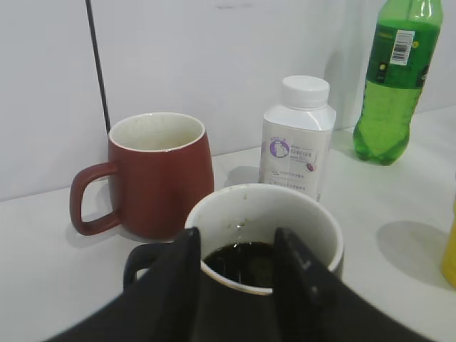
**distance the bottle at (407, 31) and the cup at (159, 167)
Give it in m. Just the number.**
0.274

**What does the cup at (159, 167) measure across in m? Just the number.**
0.105

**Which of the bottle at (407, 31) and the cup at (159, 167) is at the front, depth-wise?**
cup

